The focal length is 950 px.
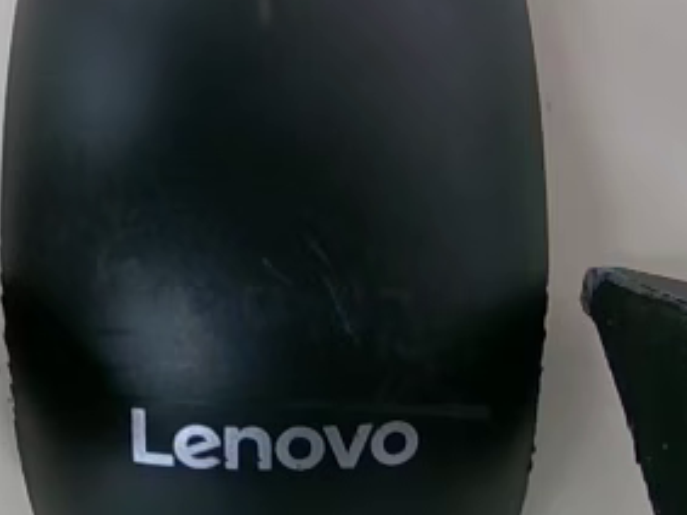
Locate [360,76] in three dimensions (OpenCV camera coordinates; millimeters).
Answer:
(1, -18, 97)

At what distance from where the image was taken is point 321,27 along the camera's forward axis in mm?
98

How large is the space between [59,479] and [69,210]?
0.028 meters

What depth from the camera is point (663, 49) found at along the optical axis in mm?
125

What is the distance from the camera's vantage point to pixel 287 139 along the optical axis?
0.095 metres

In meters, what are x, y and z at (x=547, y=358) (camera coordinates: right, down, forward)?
(0.023, 0.012, 0.114)

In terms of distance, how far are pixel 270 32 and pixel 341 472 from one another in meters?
0.045

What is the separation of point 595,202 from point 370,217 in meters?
0.037

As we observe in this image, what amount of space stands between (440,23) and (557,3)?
3.0 cm

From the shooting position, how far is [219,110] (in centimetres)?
9.5

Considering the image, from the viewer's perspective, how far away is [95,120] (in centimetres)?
9.6

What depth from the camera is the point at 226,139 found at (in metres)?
0.095

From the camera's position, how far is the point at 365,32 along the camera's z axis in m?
0.099

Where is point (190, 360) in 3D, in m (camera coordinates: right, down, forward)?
(-0.015, 0.010, 0.090)

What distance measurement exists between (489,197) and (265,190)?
23 millimetres

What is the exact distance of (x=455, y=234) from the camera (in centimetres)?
9.6

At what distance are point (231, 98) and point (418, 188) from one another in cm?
2.1

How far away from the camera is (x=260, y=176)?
3.70 inches
